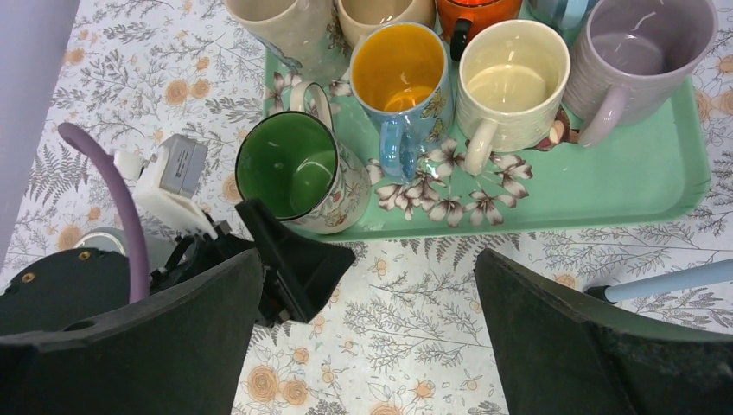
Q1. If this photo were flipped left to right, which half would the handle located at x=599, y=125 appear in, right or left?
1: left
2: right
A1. 1

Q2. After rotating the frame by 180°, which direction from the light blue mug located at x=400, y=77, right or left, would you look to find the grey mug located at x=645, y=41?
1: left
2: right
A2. 1

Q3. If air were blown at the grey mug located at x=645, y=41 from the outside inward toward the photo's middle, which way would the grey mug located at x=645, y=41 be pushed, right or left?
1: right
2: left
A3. 2

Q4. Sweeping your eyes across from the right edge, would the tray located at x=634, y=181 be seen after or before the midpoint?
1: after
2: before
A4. 2

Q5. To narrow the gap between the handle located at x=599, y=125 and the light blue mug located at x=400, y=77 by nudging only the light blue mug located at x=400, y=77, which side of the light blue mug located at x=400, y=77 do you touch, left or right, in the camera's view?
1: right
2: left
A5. 2

